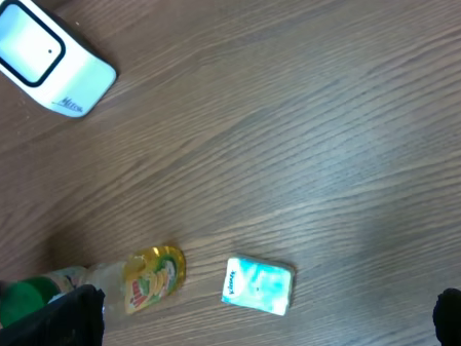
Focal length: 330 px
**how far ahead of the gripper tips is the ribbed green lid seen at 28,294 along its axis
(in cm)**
That'd be 20.7 cm.

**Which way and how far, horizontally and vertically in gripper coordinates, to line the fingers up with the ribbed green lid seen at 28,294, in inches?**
Move 10.9 in to the left and 7.5 in down.

